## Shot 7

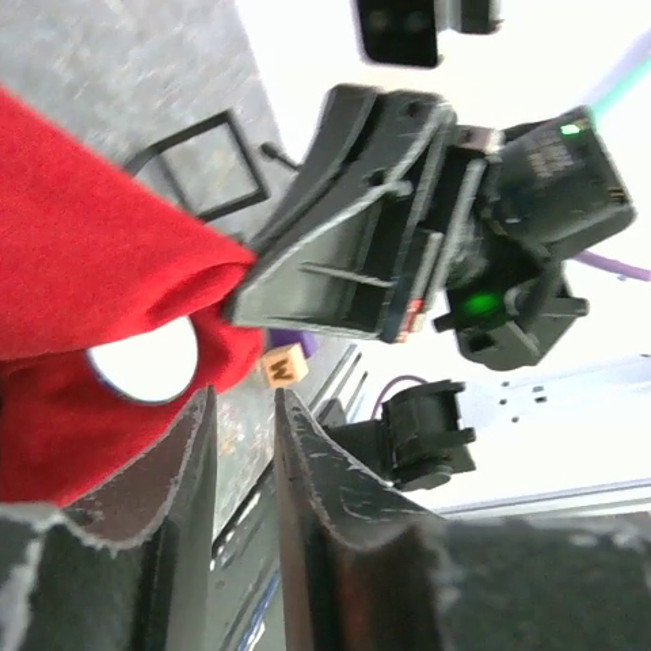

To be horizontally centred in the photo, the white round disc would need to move right.
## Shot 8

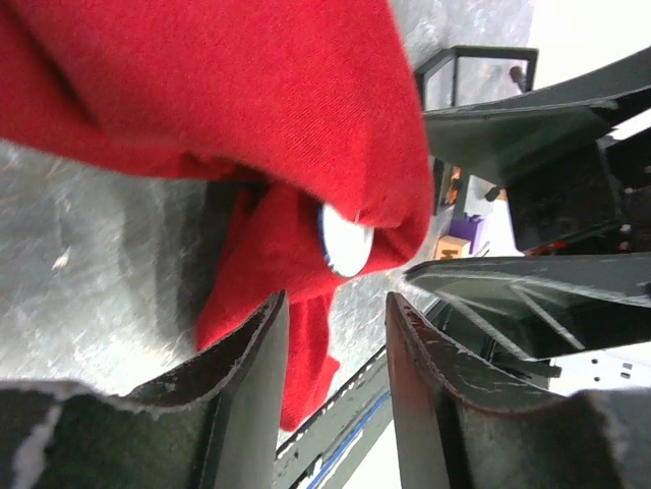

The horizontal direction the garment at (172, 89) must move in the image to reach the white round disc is right.
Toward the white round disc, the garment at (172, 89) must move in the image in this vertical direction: down.
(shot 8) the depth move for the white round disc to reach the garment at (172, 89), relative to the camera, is closer
